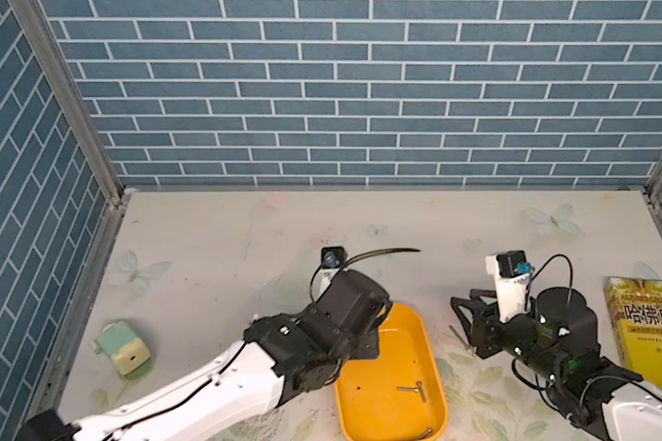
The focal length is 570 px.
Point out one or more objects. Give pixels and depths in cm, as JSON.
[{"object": "small green white box", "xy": [119, 340], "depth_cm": 91.9}]
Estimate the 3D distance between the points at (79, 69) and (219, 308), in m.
0.508
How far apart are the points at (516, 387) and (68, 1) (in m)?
0.980
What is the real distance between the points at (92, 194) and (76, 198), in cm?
7.5
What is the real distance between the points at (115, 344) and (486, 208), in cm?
75.6
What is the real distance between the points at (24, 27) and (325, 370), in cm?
79.6
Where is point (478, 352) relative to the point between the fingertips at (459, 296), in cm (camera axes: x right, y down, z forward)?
1.2, 6.7, -8.6
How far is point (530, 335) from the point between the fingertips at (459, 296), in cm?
14.8
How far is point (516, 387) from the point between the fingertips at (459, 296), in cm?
21.4
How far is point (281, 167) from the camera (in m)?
1.230
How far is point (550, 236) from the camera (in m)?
1.171
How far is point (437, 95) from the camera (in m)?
1.090
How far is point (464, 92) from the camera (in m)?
1.087
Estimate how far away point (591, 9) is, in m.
0.962
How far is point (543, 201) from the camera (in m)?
1.233
